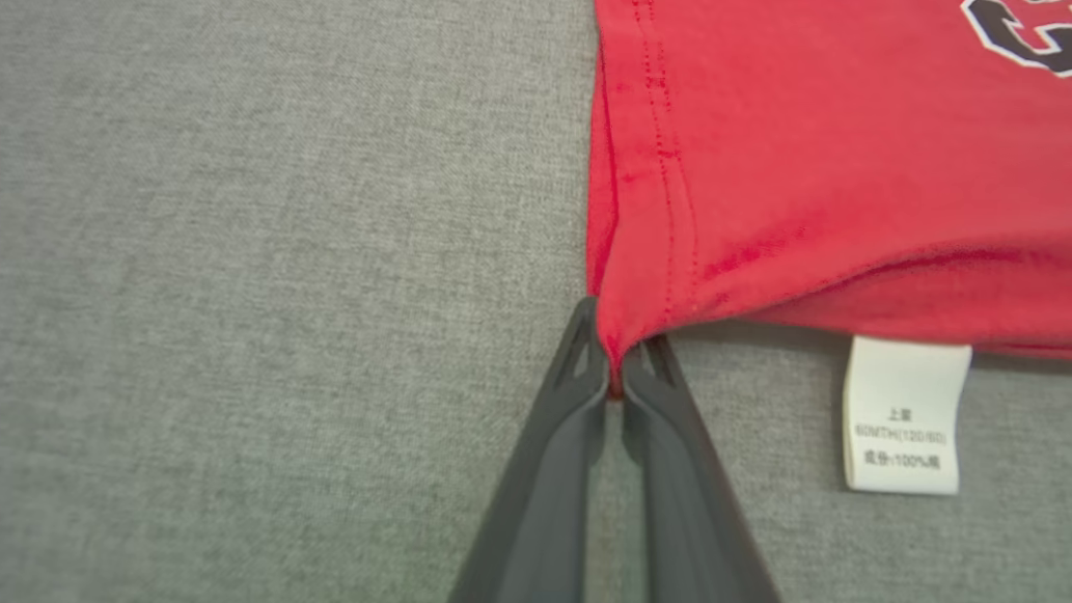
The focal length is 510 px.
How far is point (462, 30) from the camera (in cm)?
14.8
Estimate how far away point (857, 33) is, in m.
0.167
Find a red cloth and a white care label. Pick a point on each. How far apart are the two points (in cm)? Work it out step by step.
Red cloth: pixel (891, 169), depth ≈ 13.7 cm
White care label: pixel (905, 375), depth ≈ 10.8 cm
Gap across the image ≈ 5.3 cm
Depth gap = 13.7 − 10.8 = 2.9 cm
Total distance = √(gap across the image² + depth gap²) = √(5.3² + 2.9²) = 6.0 cm
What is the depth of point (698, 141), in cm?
13.5
